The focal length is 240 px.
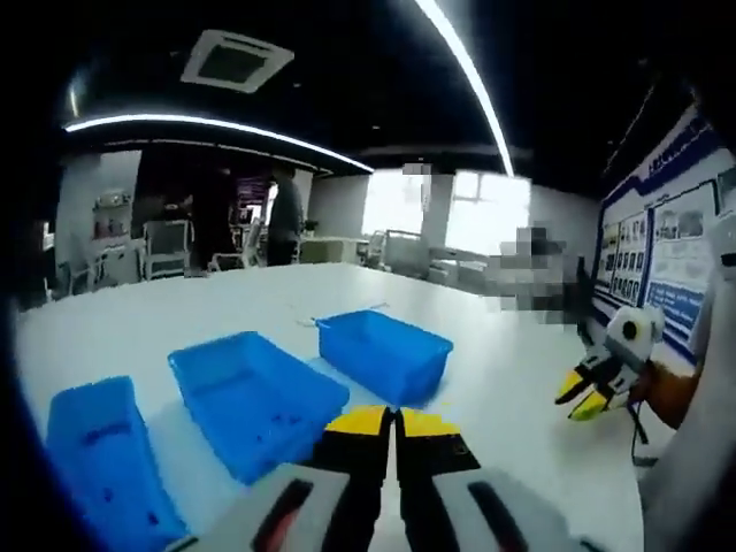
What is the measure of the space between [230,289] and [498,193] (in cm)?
474.3

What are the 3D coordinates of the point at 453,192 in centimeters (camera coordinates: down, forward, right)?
(-210.5, 433.2, 136.7)

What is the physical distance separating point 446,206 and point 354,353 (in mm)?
4785

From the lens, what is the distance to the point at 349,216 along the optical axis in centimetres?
510.2

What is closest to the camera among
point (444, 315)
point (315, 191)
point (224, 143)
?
point (444, 315)

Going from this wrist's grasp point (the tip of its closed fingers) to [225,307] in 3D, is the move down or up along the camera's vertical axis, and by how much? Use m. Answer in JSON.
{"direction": "up", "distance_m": 0.032}

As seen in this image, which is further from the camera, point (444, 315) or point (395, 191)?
point (395, 191)

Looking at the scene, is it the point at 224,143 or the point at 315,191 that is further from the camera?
the point at 315,191

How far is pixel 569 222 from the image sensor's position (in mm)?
3348

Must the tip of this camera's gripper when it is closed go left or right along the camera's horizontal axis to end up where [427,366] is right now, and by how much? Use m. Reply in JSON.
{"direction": "right", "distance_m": 0.052}

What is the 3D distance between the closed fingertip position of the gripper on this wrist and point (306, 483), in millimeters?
77

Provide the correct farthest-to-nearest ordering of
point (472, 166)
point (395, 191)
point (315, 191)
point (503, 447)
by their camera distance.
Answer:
point (315, 191) > point (395, 191) > point (472, 166) > point (503, 447)

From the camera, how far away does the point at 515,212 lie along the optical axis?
391.3 cm

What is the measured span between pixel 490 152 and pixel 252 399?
438.6 cm

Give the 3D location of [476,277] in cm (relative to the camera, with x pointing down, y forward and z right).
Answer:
(-19.2, 206.7, 82.8)

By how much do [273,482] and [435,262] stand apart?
233.5 centimetres

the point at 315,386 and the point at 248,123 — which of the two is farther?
the point at 248,123

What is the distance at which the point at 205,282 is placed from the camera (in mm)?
612

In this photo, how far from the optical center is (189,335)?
1.024 ft

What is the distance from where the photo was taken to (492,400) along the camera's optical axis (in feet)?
0.93

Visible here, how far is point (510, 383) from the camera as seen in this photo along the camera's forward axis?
327 millimetres

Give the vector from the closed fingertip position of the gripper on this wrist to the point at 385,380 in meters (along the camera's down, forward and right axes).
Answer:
(0.041, 0.141, 0.004)

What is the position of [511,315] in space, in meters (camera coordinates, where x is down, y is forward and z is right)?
(0.054, 0.721, 0.417)

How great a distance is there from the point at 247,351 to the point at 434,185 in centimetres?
500.6

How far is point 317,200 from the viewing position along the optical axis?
5321mm

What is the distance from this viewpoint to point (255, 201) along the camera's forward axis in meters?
2.69

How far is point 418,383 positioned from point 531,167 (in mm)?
4924
